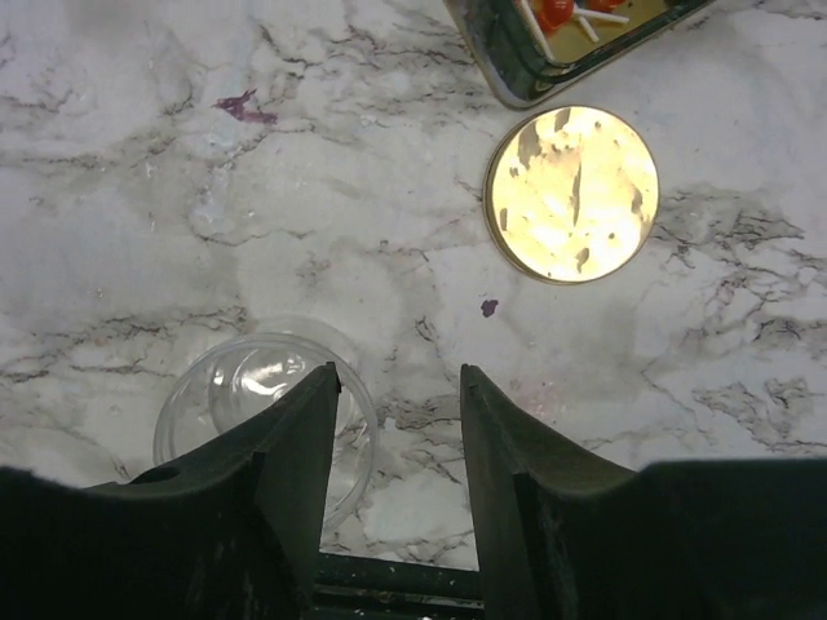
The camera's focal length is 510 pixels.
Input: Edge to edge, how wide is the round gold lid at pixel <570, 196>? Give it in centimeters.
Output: 8 cm.
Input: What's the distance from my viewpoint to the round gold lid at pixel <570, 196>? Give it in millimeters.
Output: 237 mm.
